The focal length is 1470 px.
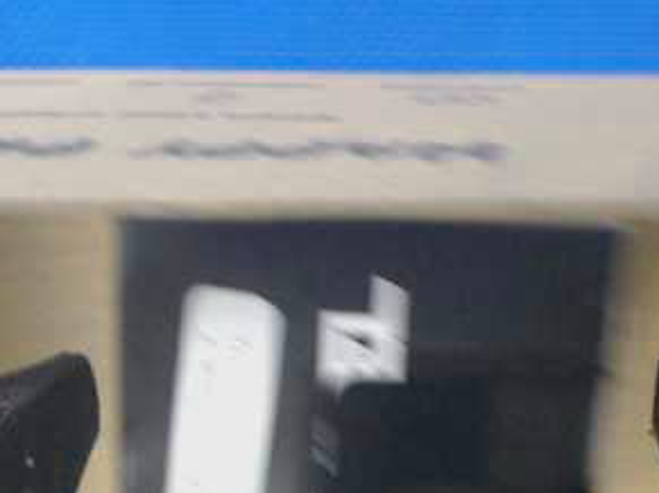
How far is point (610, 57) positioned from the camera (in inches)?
6.97

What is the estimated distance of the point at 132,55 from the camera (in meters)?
0.178

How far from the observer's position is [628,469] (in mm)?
194

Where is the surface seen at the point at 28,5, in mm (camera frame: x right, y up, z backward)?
(-36, 28, -177)

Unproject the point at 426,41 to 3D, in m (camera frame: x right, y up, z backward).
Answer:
(0.012, 0.024, -0.177)

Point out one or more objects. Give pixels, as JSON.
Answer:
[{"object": "cardboard box", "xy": [302, 139]}]

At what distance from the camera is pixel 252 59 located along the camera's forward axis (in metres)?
0.178

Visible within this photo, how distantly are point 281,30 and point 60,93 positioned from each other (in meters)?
0.028

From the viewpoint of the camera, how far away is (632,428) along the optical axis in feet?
0.632

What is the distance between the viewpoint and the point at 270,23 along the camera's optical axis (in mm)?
177

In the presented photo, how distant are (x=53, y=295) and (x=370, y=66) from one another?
49 millimetres

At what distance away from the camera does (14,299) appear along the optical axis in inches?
7.35

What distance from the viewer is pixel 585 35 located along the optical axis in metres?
0.176
